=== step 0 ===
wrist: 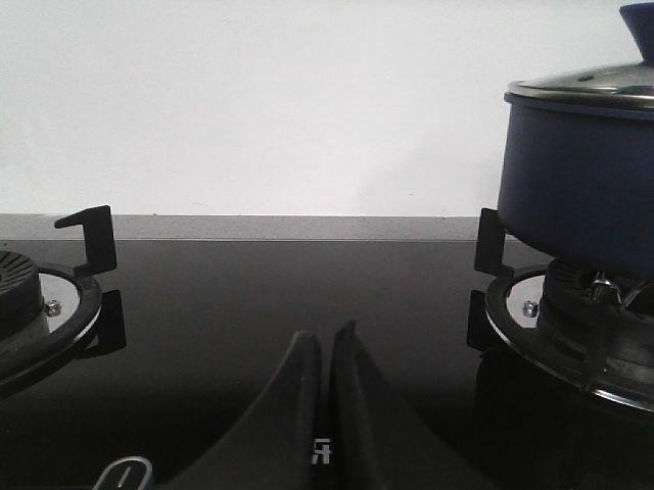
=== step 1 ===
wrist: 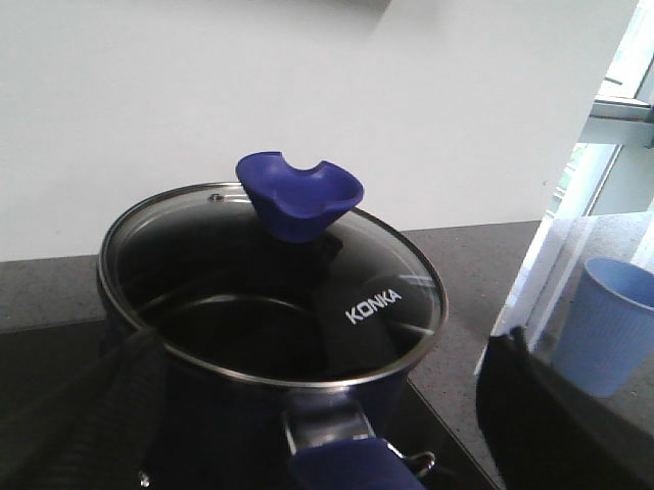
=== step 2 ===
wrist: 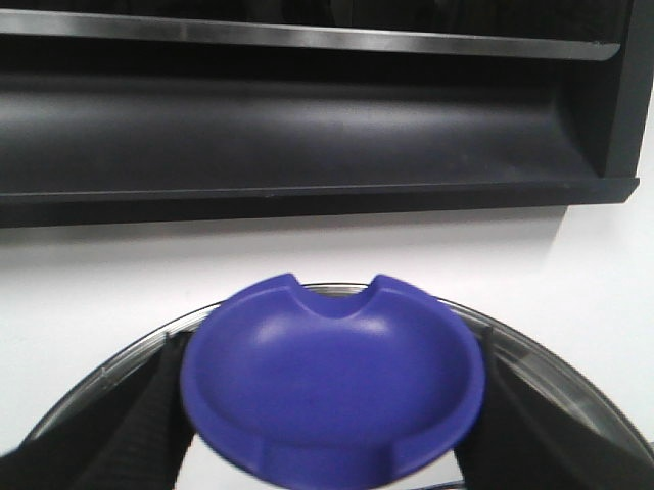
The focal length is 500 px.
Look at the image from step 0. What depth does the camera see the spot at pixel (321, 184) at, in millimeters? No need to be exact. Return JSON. {"value_mm": 566}
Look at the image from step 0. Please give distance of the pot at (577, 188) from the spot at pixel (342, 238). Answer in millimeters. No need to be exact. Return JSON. {"value_mm": 268}
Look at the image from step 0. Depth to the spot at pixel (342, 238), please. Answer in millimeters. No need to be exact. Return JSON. {"value_mm": 506}
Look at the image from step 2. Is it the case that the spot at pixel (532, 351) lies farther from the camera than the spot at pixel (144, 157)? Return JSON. {"value": false}
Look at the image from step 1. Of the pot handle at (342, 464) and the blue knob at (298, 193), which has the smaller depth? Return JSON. {"value": "pot handle"}
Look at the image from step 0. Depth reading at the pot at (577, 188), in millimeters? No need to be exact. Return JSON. {"value_mm": 266}
